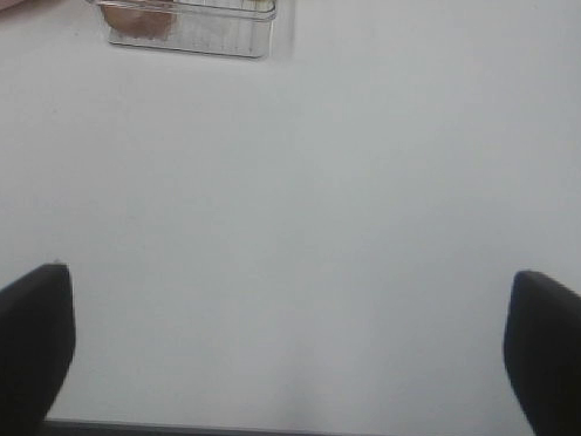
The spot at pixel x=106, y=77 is 0.0 cm above the tabletop.
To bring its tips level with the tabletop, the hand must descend 21.4 cm.
